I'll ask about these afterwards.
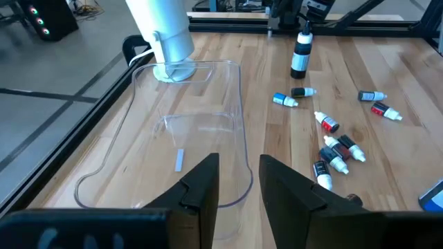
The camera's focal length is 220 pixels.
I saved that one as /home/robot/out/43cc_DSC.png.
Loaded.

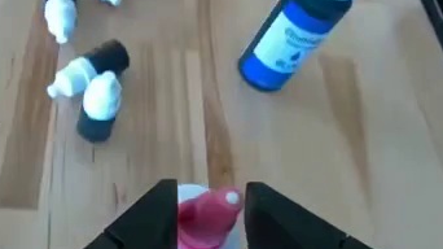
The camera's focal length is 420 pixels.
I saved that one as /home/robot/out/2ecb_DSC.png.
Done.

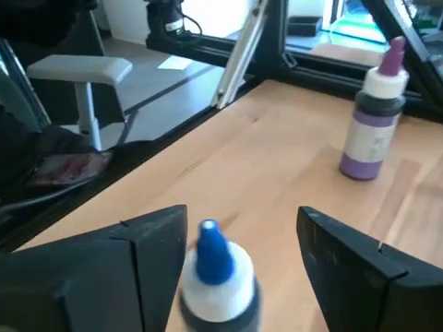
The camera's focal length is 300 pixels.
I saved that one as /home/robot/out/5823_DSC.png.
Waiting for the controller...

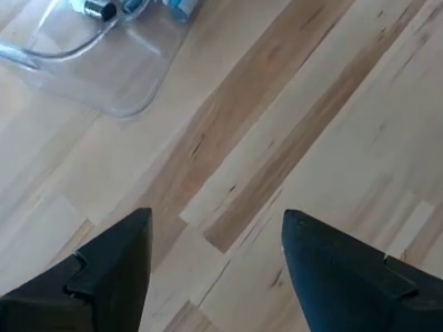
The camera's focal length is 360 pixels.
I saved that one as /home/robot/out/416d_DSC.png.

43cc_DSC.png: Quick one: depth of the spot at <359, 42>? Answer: 24.6 inches
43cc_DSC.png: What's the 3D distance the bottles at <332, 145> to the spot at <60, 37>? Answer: 144.3 inches
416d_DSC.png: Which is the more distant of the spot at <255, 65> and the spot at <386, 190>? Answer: the spot at <255, 65>
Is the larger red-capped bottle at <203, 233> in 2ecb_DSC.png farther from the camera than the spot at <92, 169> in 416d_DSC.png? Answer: nope
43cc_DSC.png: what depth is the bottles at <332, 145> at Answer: 13.7 inches
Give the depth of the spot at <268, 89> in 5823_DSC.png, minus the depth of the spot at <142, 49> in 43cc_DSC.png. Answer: -8.2 inches
